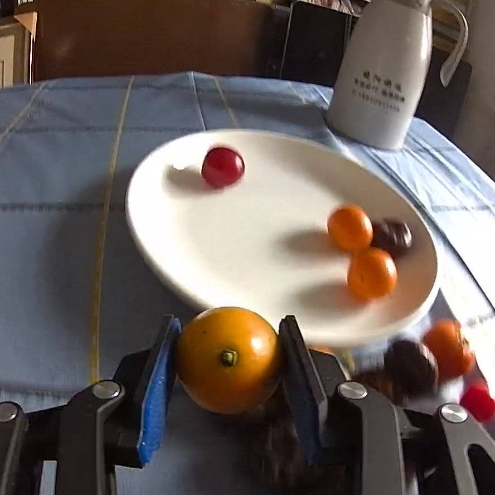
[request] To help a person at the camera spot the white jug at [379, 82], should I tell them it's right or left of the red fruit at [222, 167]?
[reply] Right
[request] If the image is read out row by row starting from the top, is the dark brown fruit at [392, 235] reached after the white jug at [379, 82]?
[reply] Yes
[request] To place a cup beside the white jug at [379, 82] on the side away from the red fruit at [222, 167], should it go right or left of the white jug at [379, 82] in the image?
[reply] Right
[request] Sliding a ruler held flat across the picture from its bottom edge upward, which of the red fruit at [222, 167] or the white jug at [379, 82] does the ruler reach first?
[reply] The red fruit
